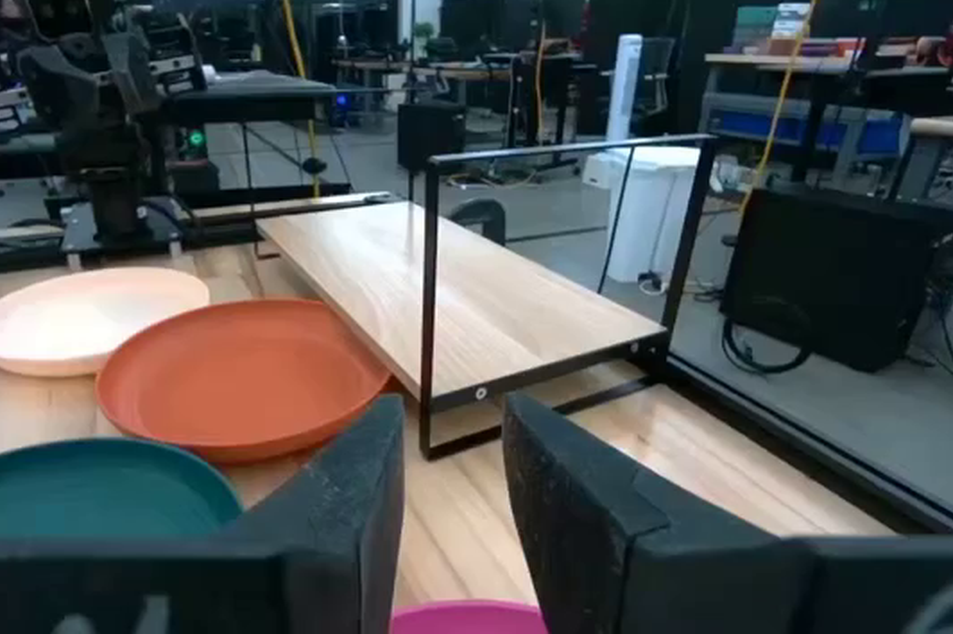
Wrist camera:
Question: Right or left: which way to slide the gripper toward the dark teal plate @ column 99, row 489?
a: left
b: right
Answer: a

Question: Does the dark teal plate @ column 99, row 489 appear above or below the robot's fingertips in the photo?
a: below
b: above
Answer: a

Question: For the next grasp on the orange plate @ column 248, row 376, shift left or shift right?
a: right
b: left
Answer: b

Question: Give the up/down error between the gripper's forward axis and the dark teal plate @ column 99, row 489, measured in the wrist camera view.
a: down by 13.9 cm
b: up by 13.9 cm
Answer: a

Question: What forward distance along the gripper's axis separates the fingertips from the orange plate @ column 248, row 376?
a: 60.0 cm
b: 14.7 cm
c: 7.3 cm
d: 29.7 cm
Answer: d

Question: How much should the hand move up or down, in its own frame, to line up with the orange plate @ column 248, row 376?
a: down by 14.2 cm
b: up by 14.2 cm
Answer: a

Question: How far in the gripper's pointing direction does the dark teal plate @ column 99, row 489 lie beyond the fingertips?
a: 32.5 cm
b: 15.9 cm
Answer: b

